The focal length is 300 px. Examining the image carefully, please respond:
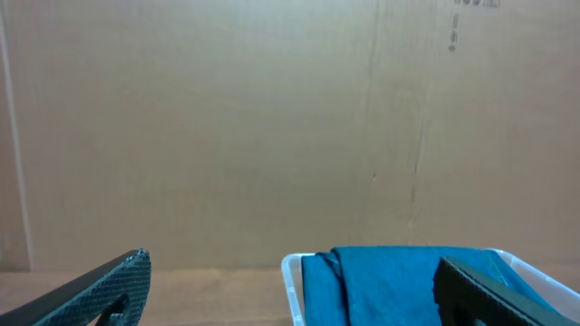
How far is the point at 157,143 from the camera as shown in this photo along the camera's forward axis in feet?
1.880

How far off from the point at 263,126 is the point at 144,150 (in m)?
0.236

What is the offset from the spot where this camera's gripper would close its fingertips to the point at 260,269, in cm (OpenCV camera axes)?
(-6.8, 19.7, 54.9)

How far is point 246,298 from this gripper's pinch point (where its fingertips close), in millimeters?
509

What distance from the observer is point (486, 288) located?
7.1cm

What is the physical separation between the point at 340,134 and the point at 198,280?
41.6cm

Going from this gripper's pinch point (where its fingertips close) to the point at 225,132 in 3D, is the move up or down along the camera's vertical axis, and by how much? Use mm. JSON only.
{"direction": "up", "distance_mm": 96}

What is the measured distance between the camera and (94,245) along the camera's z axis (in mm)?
600

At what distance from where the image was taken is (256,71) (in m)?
0.570

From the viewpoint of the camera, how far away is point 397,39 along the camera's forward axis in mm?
597

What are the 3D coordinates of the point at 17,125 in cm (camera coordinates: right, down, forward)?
(-50.3, -7.1, 53.4)

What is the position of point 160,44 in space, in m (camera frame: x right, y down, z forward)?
(-0.241, -0.220, 0.537)

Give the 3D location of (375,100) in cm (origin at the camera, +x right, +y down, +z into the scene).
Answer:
(17.5, -13.4, 61.6)

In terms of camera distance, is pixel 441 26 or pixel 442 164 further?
pixel 442 164

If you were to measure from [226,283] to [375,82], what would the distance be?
1.675 ft

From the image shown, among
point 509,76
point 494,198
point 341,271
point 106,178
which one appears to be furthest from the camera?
point 494,198

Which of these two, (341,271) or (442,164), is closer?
(341,271)

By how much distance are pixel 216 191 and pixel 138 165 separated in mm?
159

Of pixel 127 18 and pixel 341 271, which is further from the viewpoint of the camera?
pixel 127 18

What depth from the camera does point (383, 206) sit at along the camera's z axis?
0.668 m

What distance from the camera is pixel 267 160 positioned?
60.8 cm

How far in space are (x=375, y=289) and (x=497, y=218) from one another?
539 millimetres

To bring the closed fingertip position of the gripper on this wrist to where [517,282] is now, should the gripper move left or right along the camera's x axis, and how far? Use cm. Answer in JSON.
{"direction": "right", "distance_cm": 31.4}

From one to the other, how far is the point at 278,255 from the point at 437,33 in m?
0.583

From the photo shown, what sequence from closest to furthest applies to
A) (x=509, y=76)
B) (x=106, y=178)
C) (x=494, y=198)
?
1. (x=106, y=178)
2. (x=509, y=76)
3. (x=494, y=198)

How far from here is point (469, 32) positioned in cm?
61.4

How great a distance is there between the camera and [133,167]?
57.7cm
